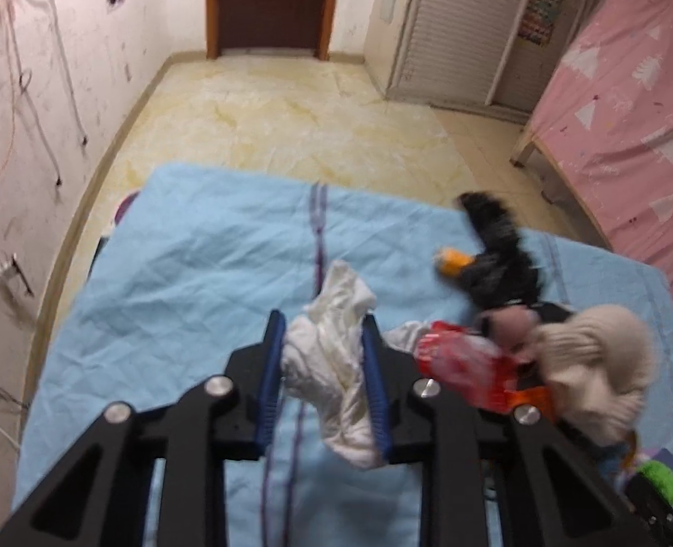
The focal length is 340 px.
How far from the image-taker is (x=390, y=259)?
22.4 centimetres

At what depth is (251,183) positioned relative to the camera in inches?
9.47

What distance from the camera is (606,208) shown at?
1121mm

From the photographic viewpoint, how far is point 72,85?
787 millimetres

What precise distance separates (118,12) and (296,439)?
180.6 cm

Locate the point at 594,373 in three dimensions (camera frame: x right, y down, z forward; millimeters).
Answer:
(127, 52, 125)

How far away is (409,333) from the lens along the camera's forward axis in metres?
0.144

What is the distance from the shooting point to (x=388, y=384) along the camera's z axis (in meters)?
0.084

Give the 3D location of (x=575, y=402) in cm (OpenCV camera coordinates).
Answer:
(11.2, 6.3, 12.0)

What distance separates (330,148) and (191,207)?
1.396 metres

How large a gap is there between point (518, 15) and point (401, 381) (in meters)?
2.323

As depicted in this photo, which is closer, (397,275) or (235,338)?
(235,338)

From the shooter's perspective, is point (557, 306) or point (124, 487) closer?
point (124, 487)

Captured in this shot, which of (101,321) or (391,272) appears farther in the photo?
(391,272)

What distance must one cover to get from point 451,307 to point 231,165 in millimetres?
1343

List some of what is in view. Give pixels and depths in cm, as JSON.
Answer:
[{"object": "crumpled white tissue", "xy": [336, 355], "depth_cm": 10.3}, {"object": "red crinkly wrapper", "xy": [458, 360], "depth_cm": 14.2}, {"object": "light blue bedsheet", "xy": [186, 284], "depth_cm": 18.5}, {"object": "black fluffy toy", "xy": [497, 251], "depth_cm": 17.3}]

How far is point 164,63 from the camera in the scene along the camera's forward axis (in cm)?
177.0

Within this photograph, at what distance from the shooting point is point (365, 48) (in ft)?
6.779
